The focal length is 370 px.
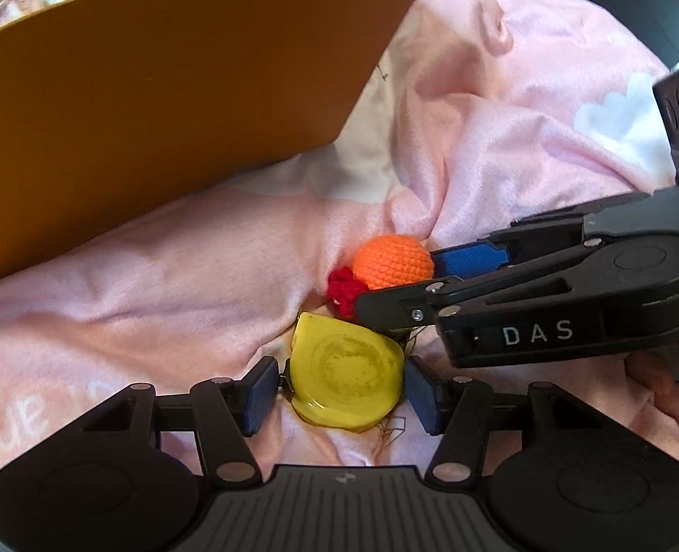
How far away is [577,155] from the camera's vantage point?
19.7 cm

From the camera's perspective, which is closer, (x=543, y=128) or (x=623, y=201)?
(x=623, y=201)

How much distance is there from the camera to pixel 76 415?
0.361 feet

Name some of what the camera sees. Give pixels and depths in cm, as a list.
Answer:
- yellow disc (348, 376): 14.7 cm

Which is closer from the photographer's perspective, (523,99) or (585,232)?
(585,232)

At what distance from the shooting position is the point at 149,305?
140 millimetres

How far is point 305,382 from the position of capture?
0.471ft

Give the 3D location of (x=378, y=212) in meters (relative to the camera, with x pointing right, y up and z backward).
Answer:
(0.023, 0.037, -0.210)

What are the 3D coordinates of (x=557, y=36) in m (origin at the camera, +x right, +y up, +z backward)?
(0.183, 0.203, -0.220)

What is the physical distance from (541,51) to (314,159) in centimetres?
21.2

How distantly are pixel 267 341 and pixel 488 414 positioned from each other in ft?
0.360

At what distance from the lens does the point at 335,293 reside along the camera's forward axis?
0.179 metres

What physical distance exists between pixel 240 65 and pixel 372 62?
0.074m

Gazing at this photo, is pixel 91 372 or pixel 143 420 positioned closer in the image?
pixel 143 420

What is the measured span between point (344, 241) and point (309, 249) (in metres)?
0.022

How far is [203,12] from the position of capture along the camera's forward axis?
8.4 centimetres

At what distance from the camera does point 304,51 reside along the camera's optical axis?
127 mm

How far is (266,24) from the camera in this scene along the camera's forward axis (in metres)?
0.103
